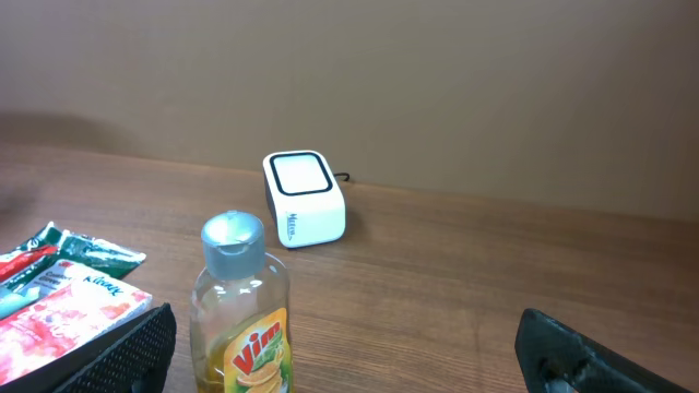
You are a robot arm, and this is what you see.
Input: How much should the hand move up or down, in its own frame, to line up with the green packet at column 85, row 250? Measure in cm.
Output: 15 cm down
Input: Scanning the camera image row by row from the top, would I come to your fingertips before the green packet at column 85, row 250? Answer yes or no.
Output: No
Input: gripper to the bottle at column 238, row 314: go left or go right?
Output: Left
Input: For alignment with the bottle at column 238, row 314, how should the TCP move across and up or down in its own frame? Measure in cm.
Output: 6 cm left, 6 cm down
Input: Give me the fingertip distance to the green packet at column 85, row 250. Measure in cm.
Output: 43 cm
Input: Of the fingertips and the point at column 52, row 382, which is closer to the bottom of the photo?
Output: The point at column 52, row 382
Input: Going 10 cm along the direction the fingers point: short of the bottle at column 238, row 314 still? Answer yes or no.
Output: No
